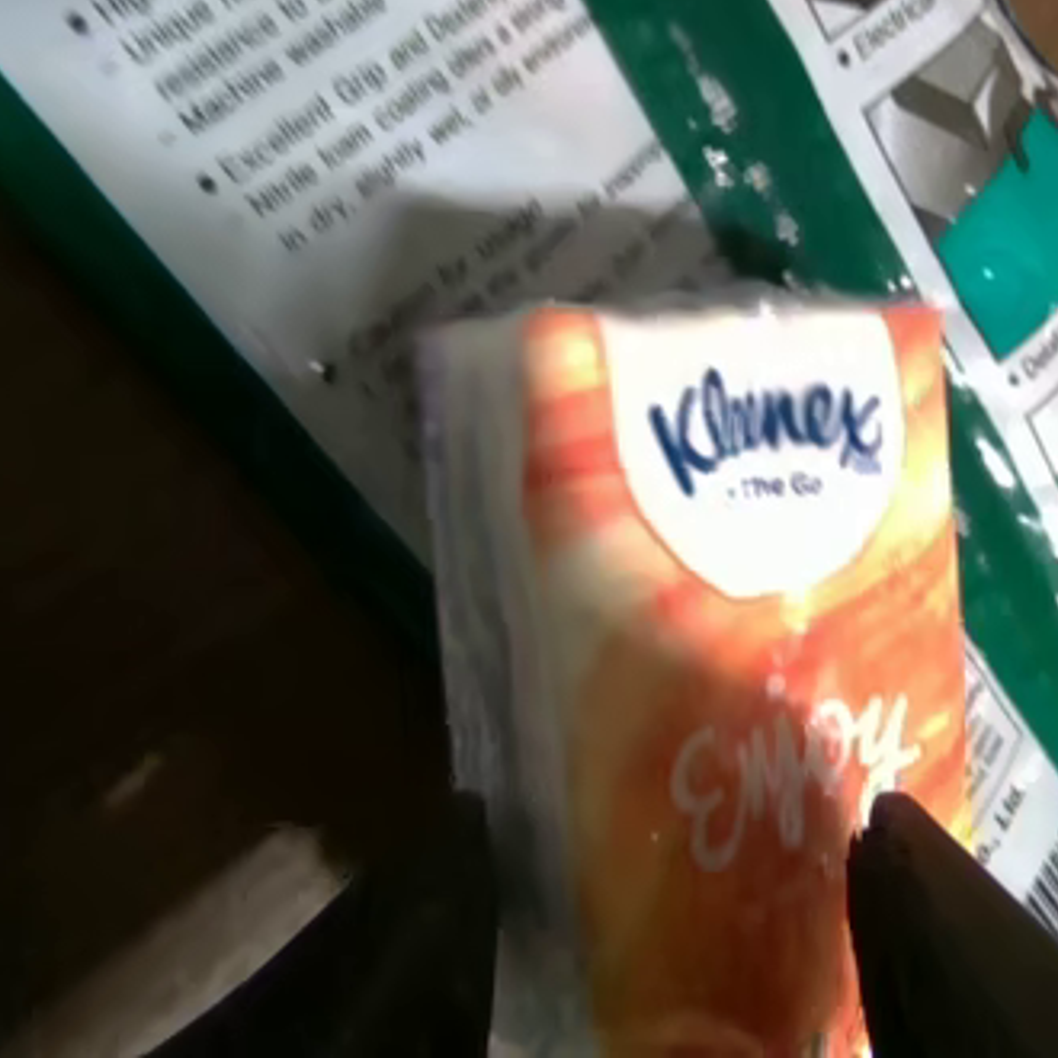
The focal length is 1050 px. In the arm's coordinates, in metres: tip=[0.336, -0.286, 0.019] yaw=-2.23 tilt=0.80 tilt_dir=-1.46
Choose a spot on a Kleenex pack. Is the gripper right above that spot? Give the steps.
Kleenex pack: at (738, 642)
Spot straight below the gripper: (654, 851)
Offset right in the image: about -0.001 m
Offset up in the image: about 0.019 m
Image right, in the arm's axes = (cos(yaw), sin(yaw)) = (cos(-2.23), sin(-2.23)) = (-0.612, -0.790)
Image up, in the arm's axes = (-sin(yaw), cos(yaw)) = (0.790, -0.612)
Move = offset right * image right + offset up * image up = -0.001 * (-0.612, -0.790) + 0.019 * (0.790, -0.612) = (0.016, -0.011) m
Target = tip + move = (0.336, -0.286) + (0.016, -0.011) = (0.352, -0.297) m
Distance to move = sqrt(0.016^2 + (-0.011)^2) = 0.019 m
Lined up (within 0.02 m)? 0.019 < 0.02, so yes
